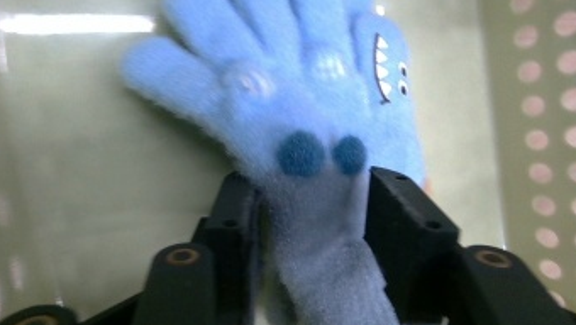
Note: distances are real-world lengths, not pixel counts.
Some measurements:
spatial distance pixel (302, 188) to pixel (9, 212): 3 inches
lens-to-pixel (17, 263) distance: 4 inches
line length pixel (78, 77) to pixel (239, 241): 3 inches
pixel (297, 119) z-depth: 4 inches
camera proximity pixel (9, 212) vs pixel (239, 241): pixel (239, 241)
